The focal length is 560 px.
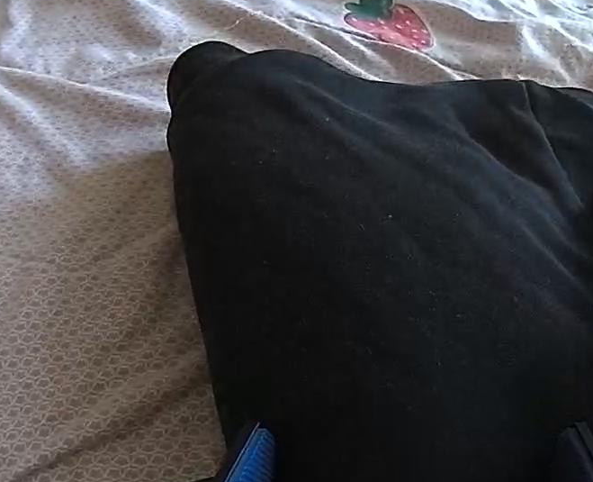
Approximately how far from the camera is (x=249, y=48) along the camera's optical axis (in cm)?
30.9

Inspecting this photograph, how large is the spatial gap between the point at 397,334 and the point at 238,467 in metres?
0.049

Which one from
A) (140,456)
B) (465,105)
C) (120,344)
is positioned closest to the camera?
(140,456)

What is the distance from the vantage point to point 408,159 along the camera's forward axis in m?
0.170

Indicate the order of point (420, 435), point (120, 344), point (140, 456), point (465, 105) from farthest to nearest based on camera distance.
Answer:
1. point (465, 105)
2. point (120, 344)
3. point (140, 456)
4. point (420, 435)

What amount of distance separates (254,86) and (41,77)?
0.149 metres

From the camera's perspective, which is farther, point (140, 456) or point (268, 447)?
point (140, 456)

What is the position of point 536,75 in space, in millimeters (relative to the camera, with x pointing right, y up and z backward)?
(147, 109, -318)

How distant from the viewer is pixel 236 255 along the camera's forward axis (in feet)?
0.513

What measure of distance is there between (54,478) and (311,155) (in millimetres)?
128

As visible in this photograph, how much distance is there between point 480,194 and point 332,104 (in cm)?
6.2

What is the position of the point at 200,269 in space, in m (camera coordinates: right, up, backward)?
(-0.030, -0.008, -0.168)

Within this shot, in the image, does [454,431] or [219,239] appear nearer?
[454,431]

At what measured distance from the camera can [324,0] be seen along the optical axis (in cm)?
36.2

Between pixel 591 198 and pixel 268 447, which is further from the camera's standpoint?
pixel 591 198

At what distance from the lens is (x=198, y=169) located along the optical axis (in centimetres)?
18.4

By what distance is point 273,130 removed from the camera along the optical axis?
181mm

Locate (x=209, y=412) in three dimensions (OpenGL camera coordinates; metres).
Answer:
(-0.029, -0.053, -0.169)

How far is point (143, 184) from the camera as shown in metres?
0.233

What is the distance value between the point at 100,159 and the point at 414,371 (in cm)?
18.2

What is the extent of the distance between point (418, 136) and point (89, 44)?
220 mm

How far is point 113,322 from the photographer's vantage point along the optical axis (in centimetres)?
18.8

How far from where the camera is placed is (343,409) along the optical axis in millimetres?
119
